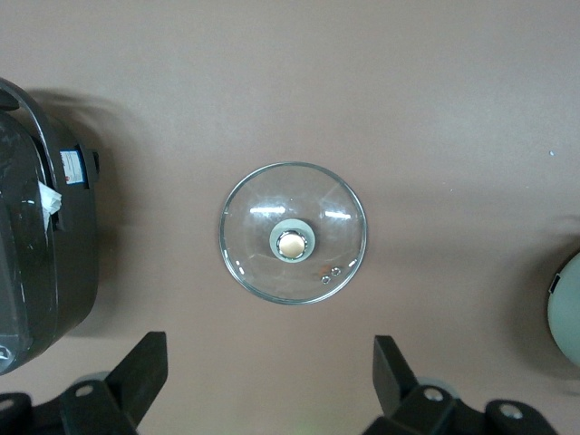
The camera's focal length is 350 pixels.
**From this photo, how wide is the lid at <293, 226>?**
Approx. 9.5 in.

